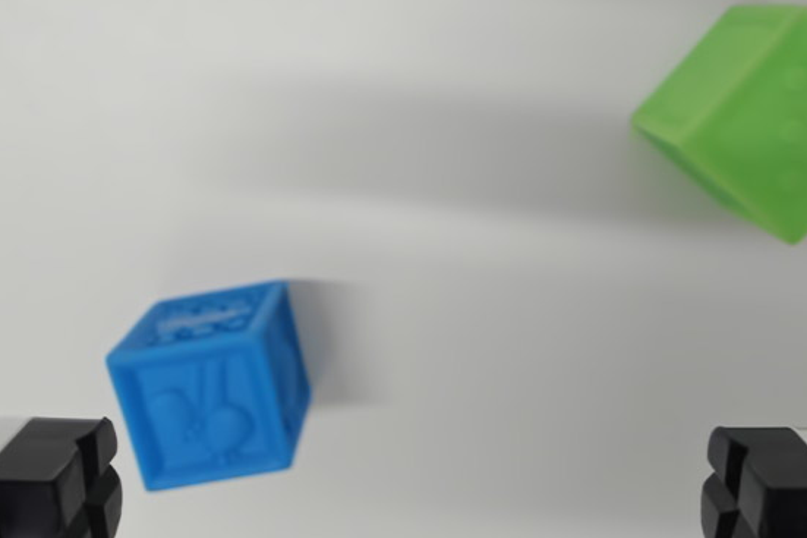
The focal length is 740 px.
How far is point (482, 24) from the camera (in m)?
0.275
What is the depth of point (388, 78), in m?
0.281
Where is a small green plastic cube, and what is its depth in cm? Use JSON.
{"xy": [769, 113], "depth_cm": 23.1}
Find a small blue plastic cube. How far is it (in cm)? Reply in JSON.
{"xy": [208, 377], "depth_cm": 25.9}
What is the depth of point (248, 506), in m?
0.331
